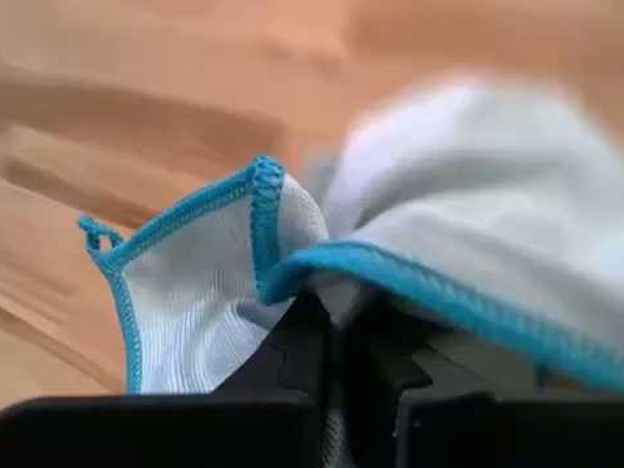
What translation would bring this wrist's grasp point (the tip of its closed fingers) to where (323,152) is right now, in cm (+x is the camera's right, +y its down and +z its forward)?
(0.0, -6.3, 11.8)

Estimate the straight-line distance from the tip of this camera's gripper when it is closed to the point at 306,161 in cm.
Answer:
13.4

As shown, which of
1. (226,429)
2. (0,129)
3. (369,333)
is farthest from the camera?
(0,129)

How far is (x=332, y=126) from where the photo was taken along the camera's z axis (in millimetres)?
227

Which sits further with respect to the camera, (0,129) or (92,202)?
(0,129)

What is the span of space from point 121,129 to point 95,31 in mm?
83

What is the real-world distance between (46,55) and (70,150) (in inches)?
3.38

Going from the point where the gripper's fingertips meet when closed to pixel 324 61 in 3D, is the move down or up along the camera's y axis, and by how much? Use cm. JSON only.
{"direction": "up", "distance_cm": 11.4}

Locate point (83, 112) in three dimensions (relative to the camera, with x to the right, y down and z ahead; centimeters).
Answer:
(-16.2, -8.6, 29.1)

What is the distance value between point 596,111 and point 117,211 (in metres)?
0.266

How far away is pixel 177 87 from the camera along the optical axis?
26.5cm

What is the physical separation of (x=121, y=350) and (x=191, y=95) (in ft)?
0.539

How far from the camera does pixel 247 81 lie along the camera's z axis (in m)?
0.248

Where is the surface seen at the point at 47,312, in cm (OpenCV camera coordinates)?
(-18.2, 5.4, 28.0)

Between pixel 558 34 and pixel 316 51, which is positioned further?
pixel 316 51

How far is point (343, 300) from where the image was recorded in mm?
94

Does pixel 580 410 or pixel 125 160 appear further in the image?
pixel 125 160

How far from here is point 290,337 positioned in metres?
0.076

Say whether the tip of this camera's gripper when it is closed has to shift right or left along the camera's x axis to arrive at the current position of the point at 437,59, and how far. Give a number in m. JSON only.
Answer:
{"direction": "right", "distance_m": 0.057}

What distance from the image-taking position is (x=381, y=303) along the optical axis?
0.092 meters

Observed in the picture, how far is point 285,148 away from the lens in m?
0.235

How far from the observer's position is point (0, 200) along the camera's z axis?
1.017 ft

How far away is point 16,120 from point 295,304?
33.2cm

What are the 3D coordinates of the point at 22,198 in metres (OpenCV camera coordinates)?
(-0.215, -0.027, 0.302)

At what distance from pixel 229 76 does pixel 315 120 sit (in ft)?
0.214

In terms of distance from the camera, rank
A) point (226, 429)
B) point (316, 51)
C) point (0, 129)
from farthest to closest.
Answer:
point (0, 129), point (316, 51), point (226, 429)

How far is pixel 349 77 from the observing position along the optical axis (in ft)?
0.745
